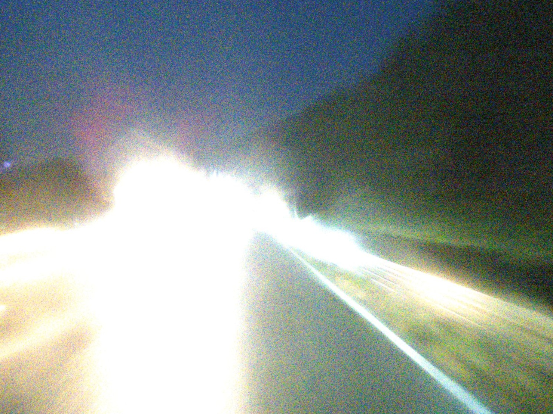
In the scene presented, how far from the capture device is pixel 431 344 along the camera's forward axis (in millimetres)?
7067

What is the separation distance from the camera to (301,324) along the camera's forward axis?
8.44 metres

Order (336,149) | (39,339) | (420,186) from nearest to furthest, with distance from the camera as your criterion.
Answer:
(39,339)
(420,186)
(336,149)

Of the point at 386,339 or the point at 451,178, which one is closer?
the point at 386,339

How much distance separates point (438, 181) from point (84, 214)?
15024 millimetres

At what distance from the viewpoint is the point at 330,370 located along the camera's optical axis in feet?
19.6

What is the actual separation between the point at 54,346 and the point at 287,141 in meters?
72.3

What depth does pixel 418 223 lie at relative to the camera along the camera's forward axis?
19.3 m

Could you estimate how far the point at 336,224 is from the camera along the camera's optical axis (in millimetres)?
34811

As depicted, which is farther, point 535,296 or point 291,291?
point 291,291

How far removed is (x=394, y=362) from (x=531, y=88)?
1592 cm

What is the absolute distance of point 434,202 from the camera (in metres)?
21.2

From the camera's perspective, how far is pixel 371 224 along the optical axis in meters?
25.6

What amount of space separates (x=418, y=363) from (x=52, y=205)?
59.6 feet

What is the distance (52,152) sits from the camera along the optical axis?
903 inches

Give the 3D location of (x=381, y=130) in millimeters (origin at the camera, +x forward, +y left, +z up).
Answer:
(37111, -6415, 4469)

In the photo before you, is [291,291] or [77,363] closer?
[77,363]

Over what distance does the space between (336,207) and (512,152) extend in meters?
22.7

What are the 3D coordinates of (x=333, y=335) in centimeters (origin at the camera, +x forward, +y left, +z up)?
(777, -74, -157)

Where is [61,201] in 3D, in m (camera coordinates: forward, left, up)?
(22.63, 8.11, 0.19)

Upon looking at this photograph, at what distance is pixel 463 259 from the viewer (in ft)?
40.7

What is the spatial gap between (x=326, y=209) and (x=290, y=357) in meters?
39.8

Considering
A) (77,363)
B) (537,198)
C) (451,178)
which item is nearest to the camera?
(77,363)
